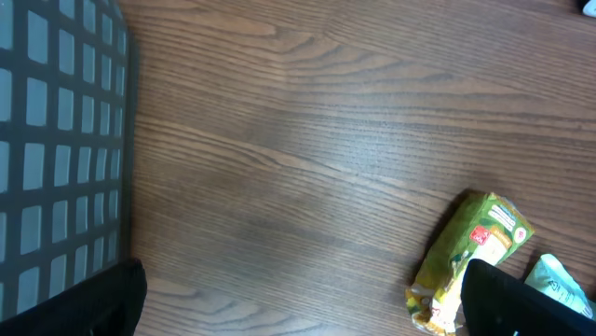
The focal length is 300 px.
**How far ahead of your fingertips is the yellow-green packet, counting only the way the gripper faces? (in metres)**
That'd be 0.144 m.

**Does the yellow-green packet sit on the left-hand side of the gripper in this picture?**
No

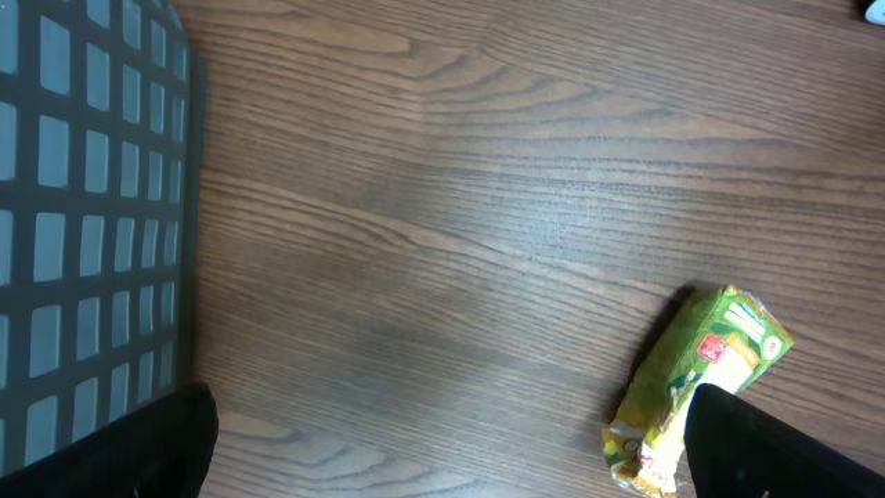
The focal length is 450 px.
**How far ahead of your fingertips is the packet, counting only the way the gripper faces? (in metres)**
That'd be 0.144 m.

**Does the packet sit on the left-hand side of the gripper in this picture?**
No

